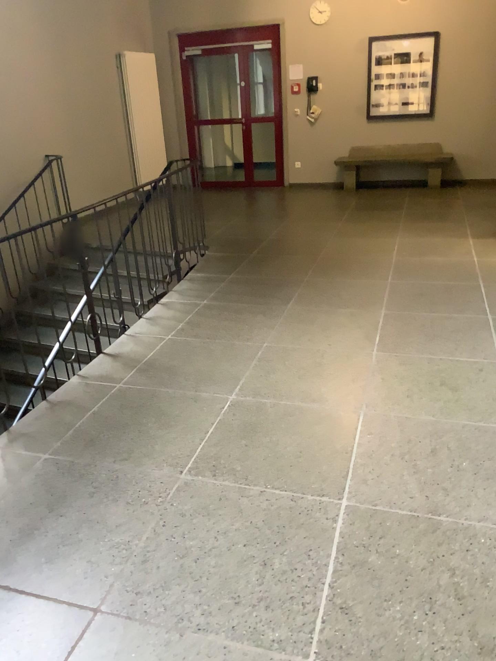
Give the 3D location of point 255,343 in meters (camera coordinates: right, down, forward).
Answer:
(0.06, 0.13, 3.53)

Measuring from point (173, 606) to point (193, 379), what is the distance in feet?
4.98

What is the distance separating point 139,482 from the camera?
2318 millimetres

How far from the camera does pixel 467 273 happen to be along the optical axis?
14.9 ft

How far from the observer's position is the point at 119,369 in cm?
330

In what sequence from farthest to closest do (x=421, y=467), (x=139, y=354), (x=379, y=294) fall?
1. (x=379, y=294)
2. (x=139, y=354)
3. (x=421, y=467)

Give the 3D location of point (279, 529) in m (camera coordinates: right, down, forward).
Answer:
(0.12, 0.76, 2.02)

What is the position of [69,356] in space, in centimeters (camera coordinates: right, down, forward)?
(-109, 20, 338)

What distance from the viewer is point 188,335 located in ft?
12.2

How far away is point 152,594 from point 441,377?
1928 mm

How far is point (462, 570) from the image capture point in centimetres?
180

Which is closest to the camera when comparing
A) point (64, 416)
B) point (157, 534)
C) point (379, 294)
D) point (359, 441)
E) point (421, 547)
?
point (421, 547)

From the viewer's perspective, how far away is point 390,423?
103 inches

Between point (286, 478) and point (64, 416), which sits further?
point (64, 416)

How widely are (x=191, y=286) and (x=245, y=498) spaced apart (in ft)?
8.93

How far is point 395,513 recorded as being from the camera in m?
2.05

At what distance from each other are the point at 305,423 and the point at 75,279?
1.55 meters

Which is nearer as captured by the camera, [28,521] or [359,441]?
[28,521]

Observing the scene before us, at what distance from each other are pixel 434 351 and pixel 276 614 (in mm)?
2048

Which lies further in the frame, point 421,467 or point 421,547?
point 421,467

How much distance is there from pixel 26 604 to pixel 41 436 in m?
1.00

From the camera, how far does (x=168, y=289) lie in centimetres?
467

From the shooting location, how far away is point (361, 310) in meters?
3.94
